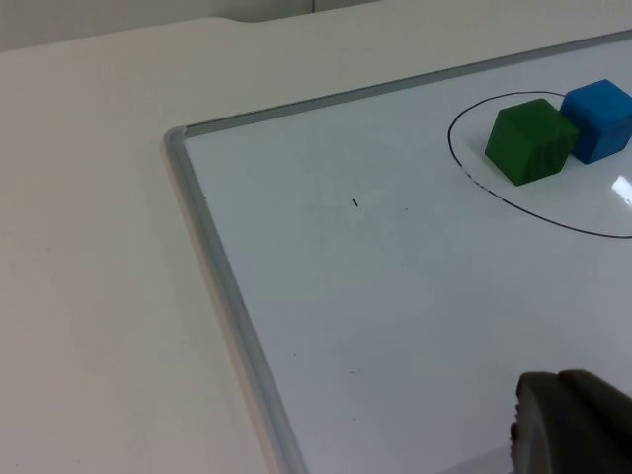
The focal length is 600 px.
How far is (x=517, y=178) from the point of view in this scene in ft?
1.764

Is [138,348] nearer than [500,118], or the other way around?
[138,348]

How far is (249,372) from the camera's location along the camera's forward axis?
417mm

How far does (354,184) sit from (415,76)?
17.9 cm

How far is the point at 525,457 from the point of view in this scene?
113mm

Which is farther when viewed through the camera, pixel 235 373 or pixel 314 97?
pixel 314 97

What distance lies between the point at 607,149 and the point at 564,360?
9.07 inches

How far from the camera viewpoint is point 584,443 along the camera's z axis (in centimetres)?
8.9

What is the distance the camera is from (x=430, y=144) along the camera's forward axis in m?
0.578

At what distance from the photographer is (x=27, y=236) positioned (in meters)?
0.492

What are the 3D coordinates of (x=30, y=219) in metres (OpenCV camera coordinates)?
(-0.239, -0.023, 0.503)

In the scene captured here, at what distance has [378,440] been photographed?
389mm

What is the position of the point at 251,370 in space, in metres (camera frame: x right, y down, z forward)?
(-0.048, 0.085, 0.418)

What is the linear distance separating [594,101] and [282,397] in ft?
1.239

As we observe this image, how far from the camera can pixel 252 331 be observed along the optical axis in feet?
1.440

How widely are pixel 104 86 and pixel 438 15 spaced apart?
0.397 metres

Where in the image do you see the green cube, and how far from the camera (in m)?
(531, 142), 0.508 m

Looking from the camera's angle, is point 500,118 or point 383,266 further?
point 500,118
